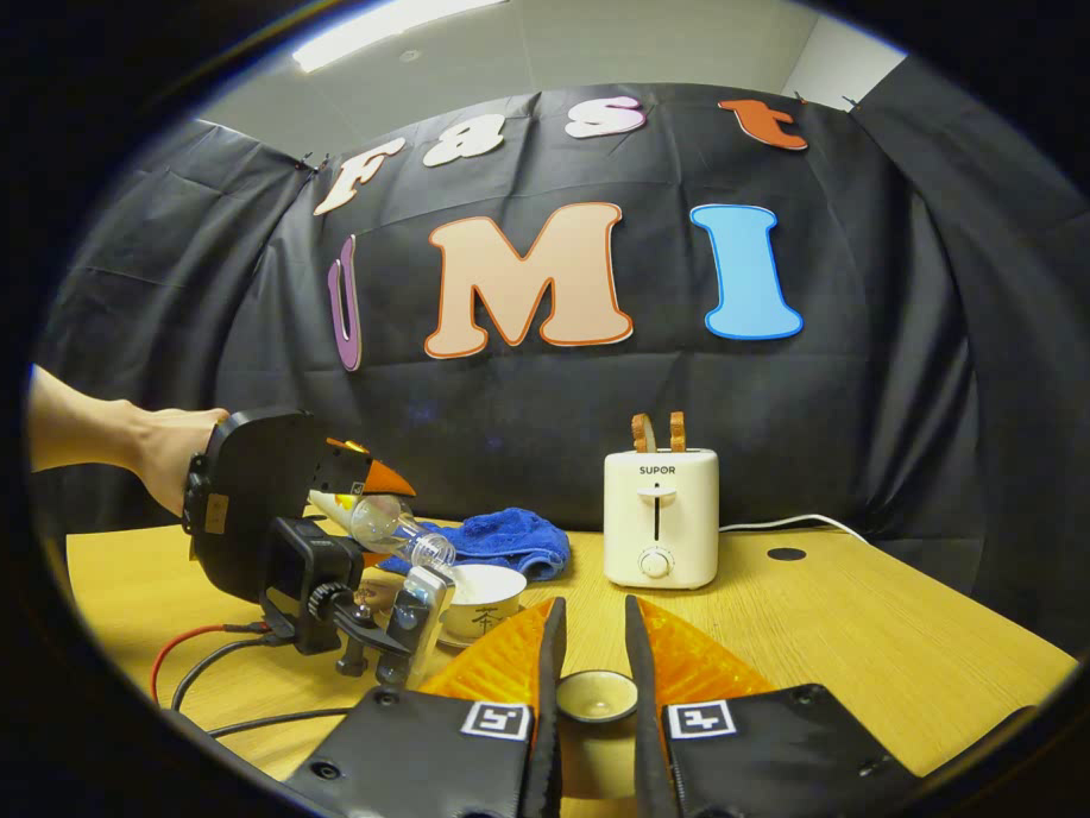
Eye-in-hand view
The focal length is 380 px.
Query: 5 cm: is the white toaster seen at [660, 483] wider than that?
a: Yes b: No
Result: a
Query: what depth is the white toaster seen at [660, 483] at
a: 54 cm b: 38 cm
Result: b
